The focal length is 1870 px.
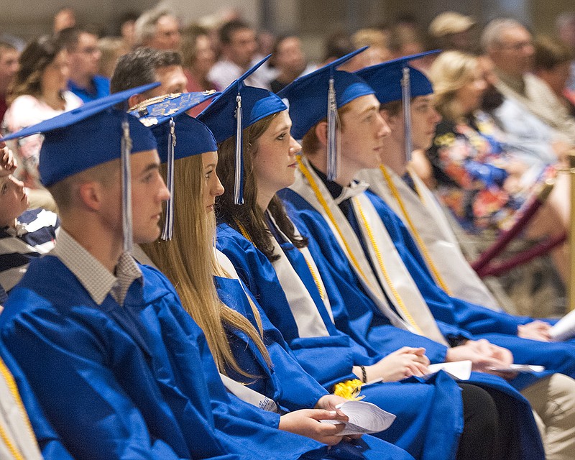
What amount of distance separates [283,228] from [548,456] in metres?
1.27

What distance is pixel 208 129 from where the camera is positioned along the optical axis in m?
5.03

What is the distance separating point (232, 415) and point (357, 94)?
271 centimetres

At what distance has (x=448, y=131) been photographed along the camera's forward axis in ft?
36.6

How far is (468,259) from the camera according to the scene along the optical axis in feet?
36.2

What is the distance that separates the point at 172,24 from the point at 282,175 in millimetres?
7009

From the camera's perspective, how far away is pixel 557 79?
1457 cm

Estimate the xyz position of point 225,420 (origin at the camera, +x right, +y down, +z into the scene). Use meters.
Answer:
(-0.15, 0.46, 4.50)

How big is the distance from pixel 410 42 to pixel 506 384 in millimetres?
11738

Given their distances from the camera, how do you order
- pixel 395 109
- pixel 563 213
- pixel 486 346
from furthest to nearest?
pixel 563 213 > pixel 395 109 > pixel 486 346

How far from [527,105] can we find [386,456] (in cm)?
845

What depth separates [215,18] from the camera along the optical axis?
19187 millimetres

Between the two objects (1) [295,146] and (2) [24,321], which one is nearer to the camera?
(2) [24,321]

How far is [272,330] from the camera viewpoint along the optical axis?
215 inches

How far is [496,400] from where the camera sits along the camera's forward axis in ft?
19.9

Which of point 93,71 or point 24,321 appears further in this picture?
point 93,71

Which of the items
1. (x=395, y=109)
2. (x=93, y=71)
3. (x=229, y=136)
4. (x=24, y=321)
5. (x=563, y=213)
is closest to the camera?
(x=24, y=321)

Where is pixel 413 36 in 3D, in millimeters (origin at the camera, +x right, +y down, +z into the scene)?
(1209, -1857, 17906)

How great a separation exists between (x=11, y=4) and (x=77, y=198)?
12891 mm

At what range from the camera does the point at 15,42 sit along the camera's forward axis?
14750 millimetres

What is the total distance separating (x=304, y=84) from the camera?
698 cm

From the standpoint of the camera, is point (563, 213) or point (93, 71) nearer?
point (563, 213)

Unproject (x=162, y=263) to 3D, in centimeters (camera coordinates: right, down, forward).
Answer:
(-32, 9, 480)
